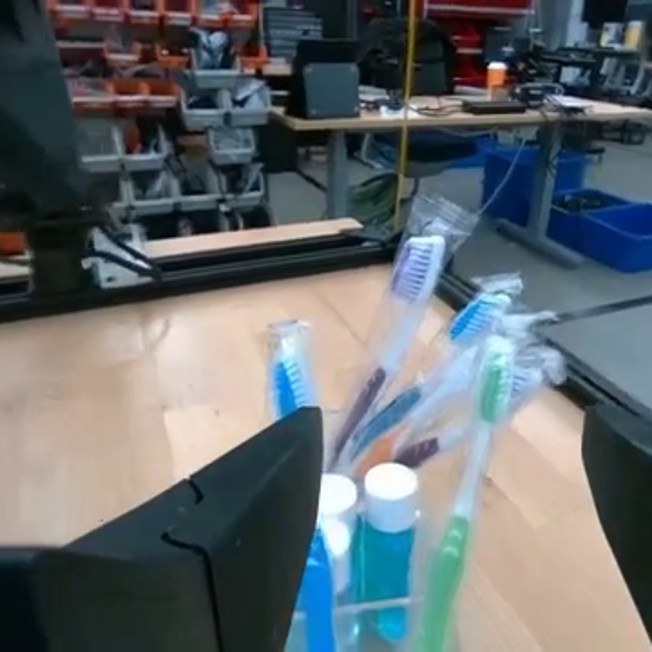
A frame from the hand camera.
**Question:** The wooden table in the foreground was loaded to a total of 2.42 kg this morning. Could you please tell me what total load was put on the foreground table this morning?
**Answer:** 2.42 kg

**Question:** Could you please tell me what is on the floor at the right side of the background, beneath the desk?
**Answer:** Blue plastic bins

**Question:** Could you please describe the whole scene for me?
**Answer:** Several toothbrushes in clear wrappers and small white-capped bottles of blue-green liquid stand together on a light wooden table, with dark gripper fingers on either side. Behind the table is a workshop area with shelves of orange and grey parts bins. There is also a desk with equipment on it and some blue bins on the floor.

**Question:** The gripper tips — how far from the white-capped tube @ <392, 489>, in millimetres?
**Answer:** Looks like 146 mm.

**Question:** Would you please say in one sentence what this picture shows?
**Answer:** It shows a gripper's view of wrapped toothbrushes and small capped bottles grouped on a wooden table in a workshop.

